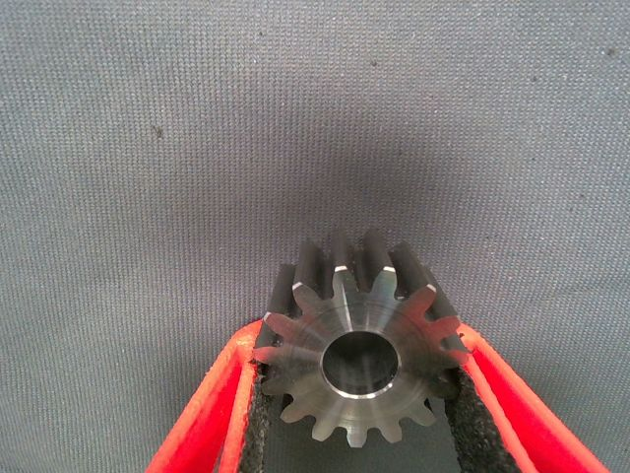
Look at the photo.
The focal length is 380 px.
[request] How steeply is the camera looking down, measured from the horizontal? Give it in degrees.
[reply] 73
